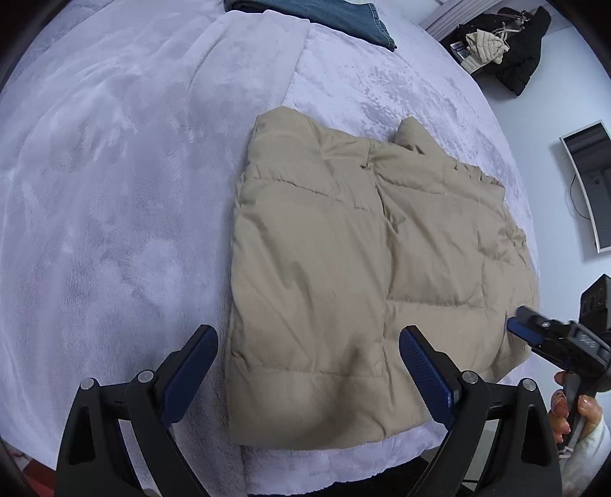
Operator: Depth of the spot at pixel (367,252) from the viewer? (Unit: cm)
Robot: 16.3 cm
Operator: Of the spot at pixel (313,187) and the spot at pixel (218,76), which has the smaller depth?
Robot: the spot at pixel (313,187)
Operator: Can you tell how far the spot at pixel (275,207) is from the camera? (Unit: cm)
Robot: 14.7 cm
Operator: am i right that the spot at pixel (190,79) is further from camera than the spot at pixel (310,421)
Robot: yes
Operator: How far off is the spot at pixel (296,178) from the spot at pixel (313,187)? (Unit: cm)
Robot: 1.4 cm
